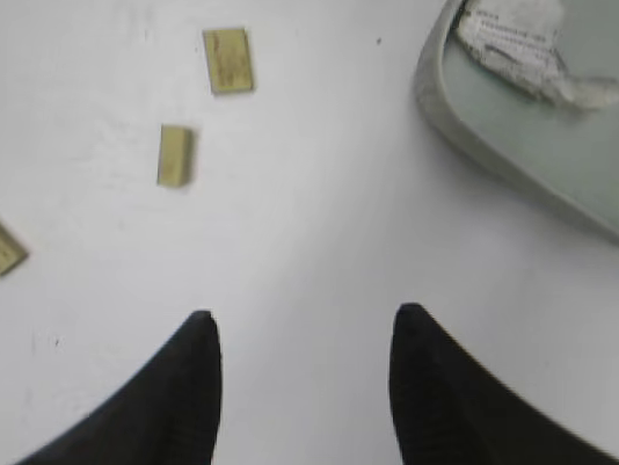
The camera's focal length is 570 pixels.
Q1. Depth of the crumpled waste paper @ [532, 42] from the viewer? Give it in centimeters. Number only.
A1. 28.6

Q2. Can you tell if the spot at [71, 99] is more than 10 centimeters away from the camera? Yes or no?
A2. Yes.

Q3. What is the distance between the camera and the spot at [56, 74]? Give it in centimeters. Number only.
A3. 29.6

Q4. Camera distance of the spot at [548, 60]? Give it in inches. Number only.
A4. 11.4

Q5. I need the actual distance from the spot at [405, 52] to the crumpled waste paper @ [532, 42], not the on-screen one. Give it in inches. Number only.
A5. 2.5

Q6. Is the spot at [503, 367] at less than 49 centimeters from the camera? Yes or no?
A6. Yes.

